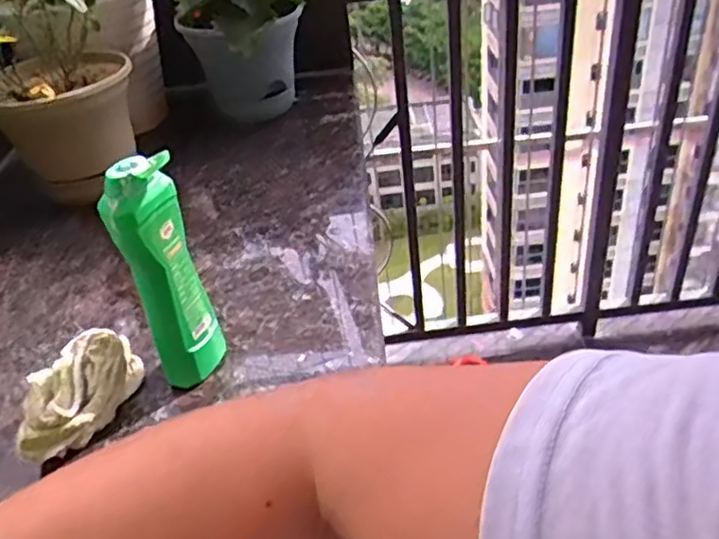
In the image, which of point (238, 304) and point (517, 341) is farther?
point (517, 341)

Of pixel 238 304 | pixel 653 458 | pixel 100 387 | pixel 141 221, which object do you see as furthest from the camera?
pixel 238 304

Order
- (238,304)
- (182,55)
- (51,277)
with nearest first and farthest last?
(238,304)
(51,277)
(182,55)

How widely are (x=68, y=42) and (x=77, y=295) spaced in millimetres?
352

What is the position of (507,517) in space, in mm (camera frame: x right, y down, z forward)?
(41, 69, 178)

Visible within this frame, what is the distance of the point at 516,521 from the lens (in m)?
0.18

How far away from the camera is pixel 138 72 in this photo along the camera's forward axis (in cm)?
102.8

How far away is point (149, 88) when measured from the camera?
1059 millimetres

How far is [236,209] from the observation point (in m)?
0.84

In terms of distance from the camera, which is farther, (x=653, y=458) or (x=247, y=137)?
(x=247, y=137)

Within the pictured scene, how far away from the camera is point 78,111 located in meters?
0.83

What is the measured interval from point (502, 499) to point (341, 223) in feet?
2.05

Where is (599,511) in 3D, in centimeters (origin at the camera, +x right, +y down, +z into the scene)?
(6.2, 6.2, 16.3)

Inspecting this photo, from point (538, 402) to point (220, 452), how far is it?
0.11 meters

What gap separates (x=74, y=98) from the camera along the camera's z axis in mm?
823

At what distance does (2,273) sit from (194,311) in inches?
13.84

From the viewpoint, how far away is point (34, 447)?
51.0cm

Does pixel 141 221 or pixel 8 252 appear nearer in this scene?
pixel 141 221

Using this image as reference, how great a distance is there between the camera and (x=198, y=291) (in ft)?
1.87

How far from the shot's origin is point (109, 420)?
1.818 ft

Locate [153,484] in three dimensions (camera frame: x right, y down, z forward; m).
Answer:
(-0.067, 0.070, 0.214)

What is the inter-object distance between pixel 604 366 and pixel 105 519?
0.537ft

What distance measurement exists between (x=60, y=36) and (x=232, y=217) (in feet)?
1.05
